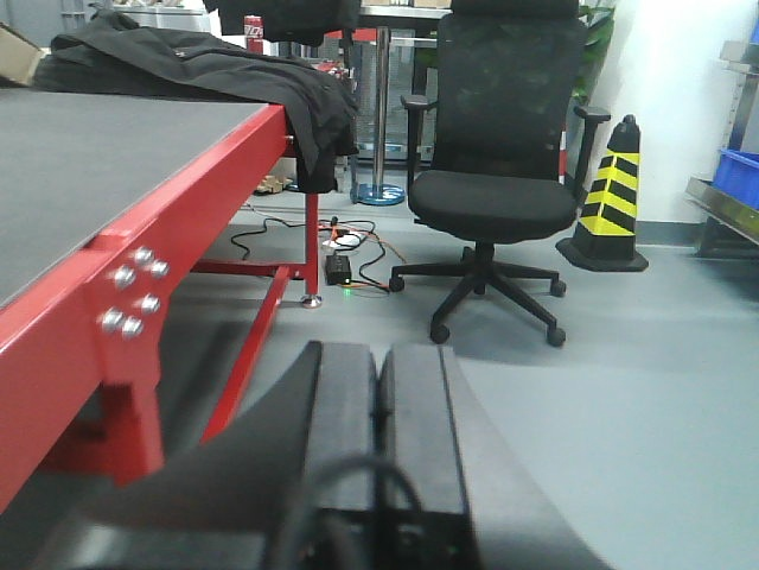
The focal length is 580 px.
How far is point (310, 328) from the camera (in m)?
1.914
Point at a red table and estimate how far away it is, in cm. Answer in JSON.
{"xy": [167, 225], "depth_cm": 63.3}
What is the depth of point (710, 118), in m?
2.442
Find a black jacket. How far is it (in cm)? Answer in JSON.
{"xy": [212, 65], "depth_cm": 132.8}
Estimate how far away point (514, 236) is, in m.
1.675
